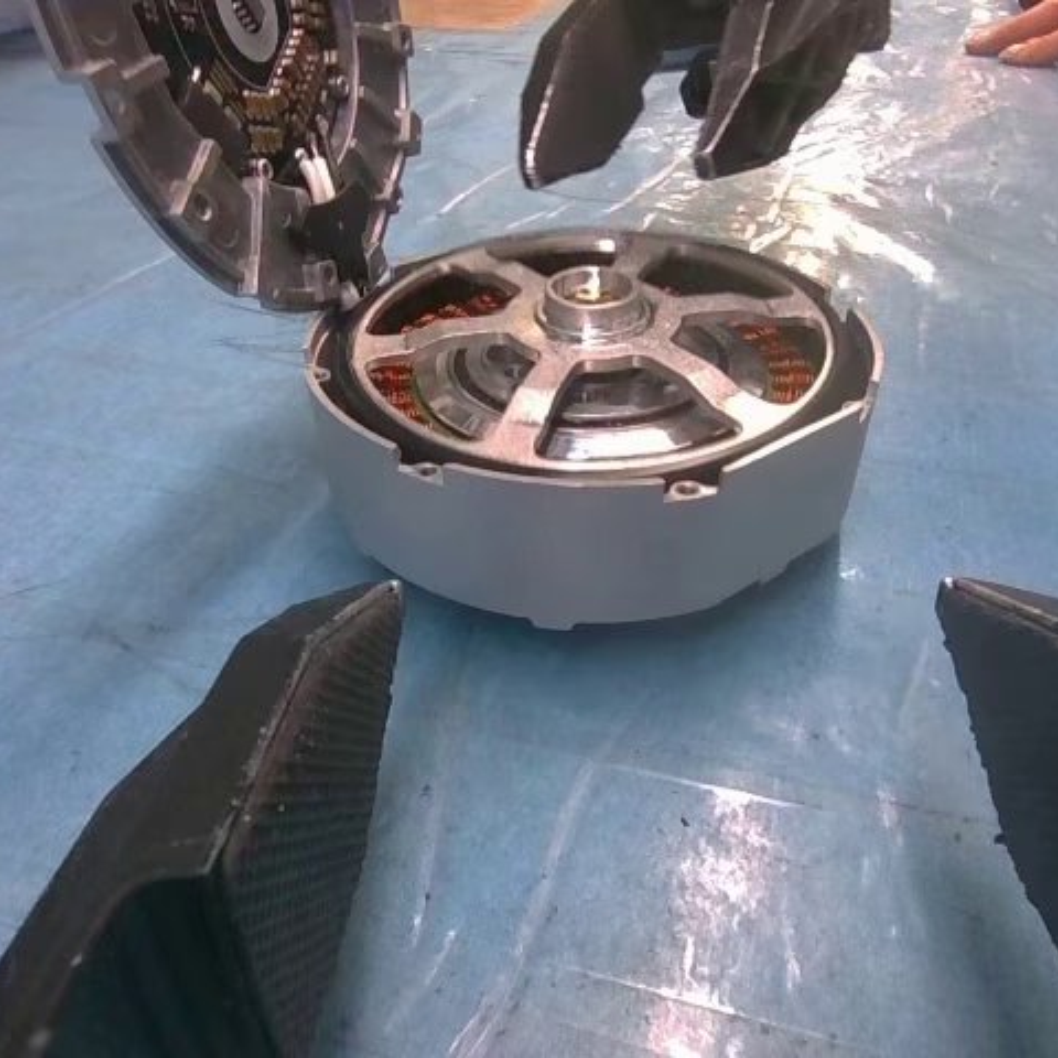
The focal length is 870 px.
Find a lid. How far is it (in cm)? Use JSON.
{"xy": [258, 126], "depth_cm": 13.5}
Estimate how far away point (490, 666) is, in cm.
13.1
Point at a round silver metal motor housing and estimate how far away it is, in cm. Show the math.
Position in the image: (587, 428)
Opposite edges: (320, 429), (867, 429)
Apparent size = 867 - 320 = 547 px
Actual size ≈ 8.1 cm
Depth = focal length × actual size / apparent size = 870 × 8.1 / 547 = 12.9 cm
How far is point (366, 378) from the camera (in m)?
0.136
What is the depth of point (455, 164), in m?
0.335
